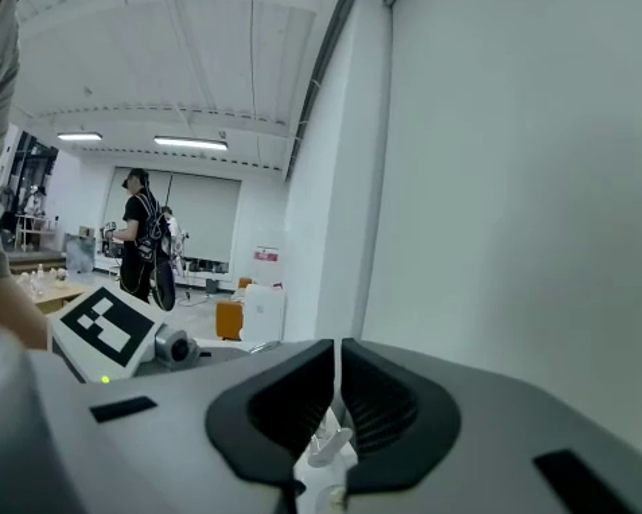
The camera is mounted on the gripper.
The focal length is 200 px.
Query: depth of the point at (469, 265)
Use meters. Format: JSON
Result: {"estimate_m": 0.29}
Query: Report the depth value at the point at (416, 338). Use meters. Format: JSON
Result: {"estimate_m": 0.39}
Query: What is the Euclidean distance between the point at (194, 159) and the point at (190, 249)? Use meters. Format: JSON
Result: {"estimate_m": 2.20}
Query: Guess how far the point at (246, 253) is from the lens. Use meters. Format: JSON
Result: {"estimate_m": 4.66}
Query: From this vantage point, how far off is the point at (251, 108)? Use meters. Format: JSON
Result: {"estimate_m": 2.25}
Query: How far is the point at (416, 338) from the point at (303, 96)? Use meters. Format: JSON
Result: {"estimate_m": 2.24}
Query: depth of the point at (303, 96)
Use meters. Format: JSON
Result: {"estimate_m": 1.70}
